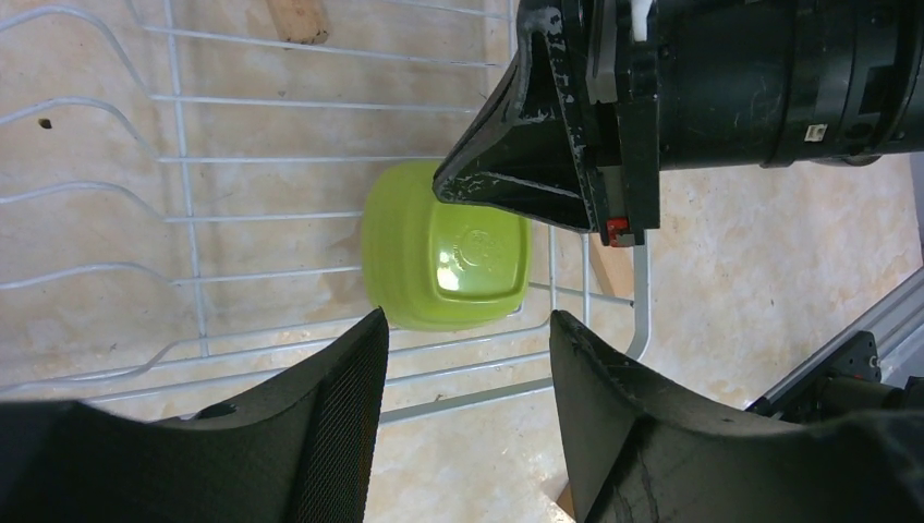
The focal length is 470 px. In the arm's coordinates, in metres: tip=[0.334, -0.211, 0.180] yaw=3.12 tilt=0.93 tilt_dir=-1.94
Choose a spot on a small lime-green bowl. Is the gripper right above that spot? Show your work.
Small lime-green bowl: at (436, 267)
Where the gripper would land: (383, 294)
Error right in the picture ≈ 0.021 m
Error up in the picture ≈ 0.014 m
Picture right, in the arm's axes = (cos(yaw), sin(yaw)) = (cos(3.12), sin(3.12)) = (-1.000, 0.022)
Picture up, in the arm's axes = (-sin(yaw), cos(yaw)) = (-0.022, -1.000)
Move = error right × picture right + error up × picture up = 0.021 × (-1.000, 0.022) + 0.014 × (-0.022, -1.000) = (-0.021, -0.014) m
New position = tip + move = (0.334, -0.211) + (-0.021, -0.014) = (0.313, -0.225) m
Distance to move = √((-0.021)² + (-0.014)²) = 0.025 m
Lined up (within 0.02 m)? 0.025 ≥ 0.02, so no
